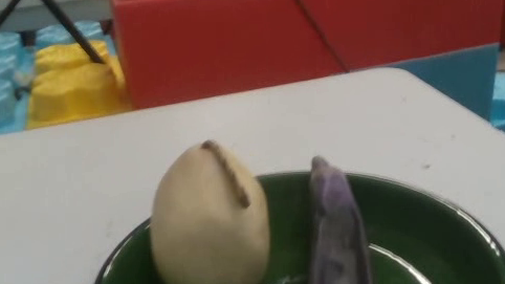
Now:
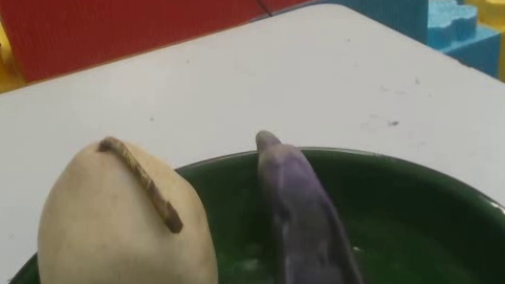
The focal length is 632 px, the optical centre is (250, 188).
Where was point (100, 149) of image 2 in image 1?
[202, 147]
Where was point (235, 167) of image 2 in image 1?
[293, 181]
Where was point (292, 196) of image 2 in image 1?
[331, 202]
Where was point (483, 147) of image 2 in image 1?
[494, 192]
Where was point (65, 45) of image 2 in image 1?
[170, 81]
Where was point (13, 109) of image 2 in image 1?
[129, 125]
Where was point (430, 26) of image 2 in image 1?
[495, 98]
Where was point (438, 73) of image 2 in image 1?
[472, 133]
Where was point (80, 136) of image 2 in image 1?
[178, 151]
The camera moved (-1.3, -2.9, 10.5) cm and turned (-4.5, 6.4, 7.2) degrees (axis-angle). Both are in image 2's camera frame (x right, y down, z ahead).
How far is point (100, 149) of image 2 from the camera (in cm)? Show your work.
Match in image 1: (202, 147)
Lens distortion: small
With the camera's turn undone = (202, 147) rotated by (4.5, -6.4, -7.2) degrees = (121, 107)
Parallax in y = 107 − 149 = -42 px
Pixels from centre = 107 − 188 = -81 px
Depth = (focal length × move down − pixels from centre × move ahead) / parallax = (632 × (-2.9) − (-81) × 10.5) / (-42) = (-1832.8 − (-850.5)) / (-42) = -982.3 / (-42) = 23.4 cm
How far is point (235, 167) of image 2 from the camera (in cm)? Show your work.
Match in image 1: (293, 181)
Lens distortion: small
With the camera's turn undone = (293, 181) rotated by (4.5, -6.4, -7.2) degrees = (218, 130)
Parallax in y = 130 − 167 = -37 px
Pixels from centre = 130 − 188 = -58 px
Depth = (focal length × move down − pixels from centre × move ahead) / parallax = (632 × (-2.9) − (-58) × 10.5) / (-37) = (-1832.8 − (-609)) / (-37) = -1223.8 / (-37) = 33.1 cm
